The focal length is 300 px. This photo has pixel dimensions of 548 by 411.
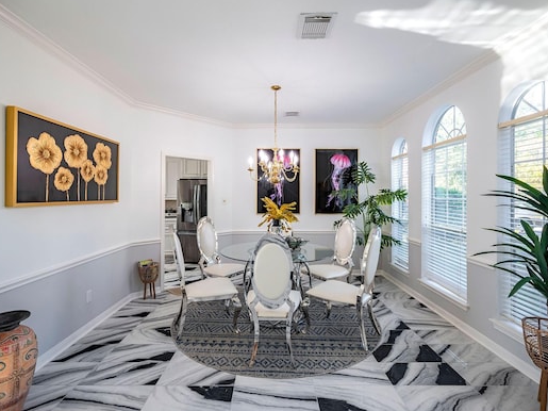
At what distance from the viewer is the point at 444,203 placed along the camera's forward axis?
3.58 meters

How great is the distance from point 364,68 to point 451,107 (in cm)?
134

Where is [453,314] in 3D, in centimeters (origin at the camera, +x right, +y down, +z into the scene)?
(198, 120, 327)

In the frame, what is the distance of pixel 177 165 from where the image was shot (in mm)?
6686

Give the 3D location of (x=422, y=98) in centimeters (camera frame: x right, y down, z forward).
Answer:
(192, -138, 383)

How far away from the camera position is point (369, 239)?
9.53 feet

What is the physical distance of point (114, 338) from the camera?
2924 millimetres

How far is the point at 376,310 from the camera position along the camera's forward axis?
12.0ft

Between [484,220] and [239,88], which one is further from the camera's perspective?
[239,88]

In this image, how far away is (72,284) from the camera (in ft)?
9.30

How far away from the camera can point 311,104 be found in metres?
4.16

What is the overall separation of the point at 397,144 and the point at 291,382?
4034 mm

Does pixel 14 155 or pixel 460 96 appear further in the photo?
pixel 460 96

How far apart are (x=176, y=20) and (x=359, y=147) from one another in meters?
3.93

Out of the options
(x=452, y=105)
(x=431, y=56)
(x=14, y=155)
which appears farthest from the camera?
(x=452, y=105)

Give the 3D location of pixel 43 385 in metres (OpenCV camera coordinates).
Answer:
(-1.69, 1.32, 2.19)

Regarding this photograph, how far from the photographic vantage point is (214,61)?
9.18ft

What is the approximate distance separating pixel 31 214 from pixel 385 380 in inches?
119

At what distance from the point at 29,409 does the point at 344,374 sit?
2.19m

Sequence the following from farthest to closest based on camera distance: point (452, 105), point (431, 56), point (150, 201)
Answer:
point (150, 201)
point (452, 105)
point (431, 56)

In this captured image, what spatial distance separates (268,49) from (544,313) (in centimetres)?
304

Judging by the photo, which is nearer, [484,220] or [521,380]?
[521,380]

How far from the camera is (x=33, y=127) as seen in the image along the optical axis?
2.29 metres
